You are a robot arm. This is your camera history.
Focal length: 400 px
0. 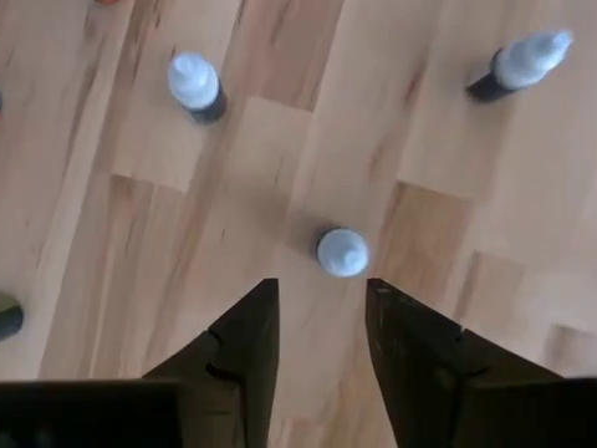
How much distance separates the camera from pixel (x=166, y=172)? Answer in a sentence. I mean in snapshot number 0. The camera is 17.6 cm from pixel (x=166, y=172).
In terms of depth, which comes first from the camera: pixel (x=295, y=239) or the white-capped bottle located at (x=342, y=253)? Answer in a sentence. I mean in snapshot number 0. Pretty sure it's the white-capped bottle located at (x=342, y=253).
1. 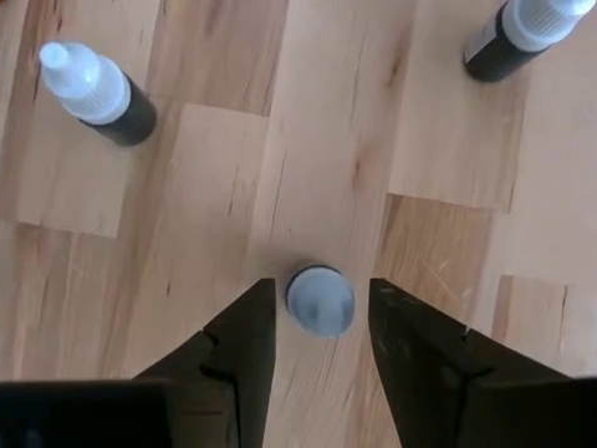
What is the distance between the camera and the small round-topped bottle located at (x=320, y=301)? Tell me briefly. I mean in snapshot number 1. Estimated at 10.4 cm.
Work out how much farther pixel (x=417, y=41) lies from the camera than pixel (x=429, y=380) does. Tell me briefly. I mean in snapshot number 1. Roughly 7.2 cm farther from the camera.
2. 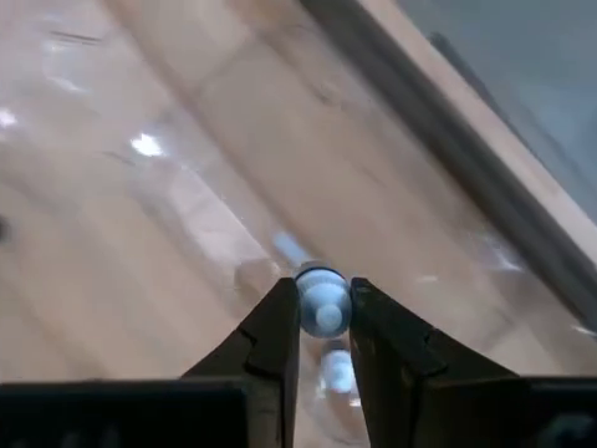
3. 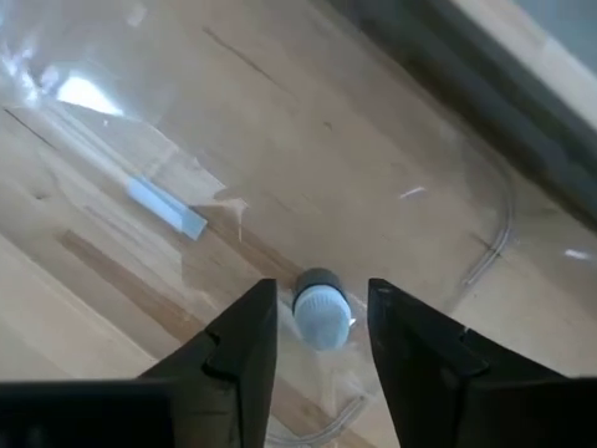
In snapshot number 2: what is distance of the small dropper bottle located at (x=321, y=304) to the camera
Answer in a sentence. The small dropper bottle located at (x=321, y=304) sits about 10.2 cm away.
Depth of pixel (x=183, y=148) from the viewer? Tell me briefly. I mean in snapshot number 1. Close to 13.5 cm.
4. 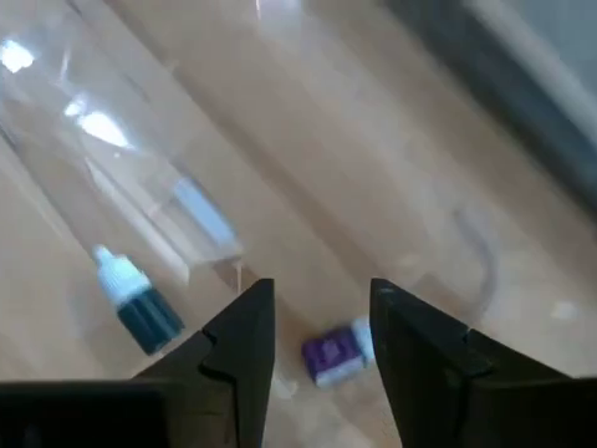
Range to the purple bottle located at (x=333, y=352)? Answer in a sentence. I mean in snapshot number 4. The depth is 17.0 cm.
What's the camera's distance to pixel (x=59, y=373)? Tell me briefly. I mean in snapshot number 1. Roughly 13.0 cm from the viewpoint.
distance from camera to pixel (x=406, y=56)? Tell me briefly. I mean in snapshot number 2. 22.7 cm or so.
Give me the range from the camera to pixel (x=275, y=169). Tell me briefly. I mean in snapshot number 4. Looks like 18.3 cm.
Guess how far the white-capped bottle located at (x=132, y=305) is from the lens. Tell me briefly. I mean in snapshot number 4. Close to 15.6 cm.
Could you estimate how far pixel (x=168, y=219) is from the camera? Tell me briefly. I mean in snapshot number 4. Roughly 18.0 cm.
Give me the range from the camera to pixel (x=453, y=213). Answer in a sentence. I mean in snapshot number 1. The depth is 14.0 cm.
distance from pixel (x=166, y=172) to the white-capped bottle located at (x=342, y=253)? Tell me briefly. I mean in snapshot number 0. approx 8.7 cm
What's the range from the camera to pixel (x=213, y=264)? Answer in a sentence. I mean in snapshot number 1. It's about 13.4 cm away.
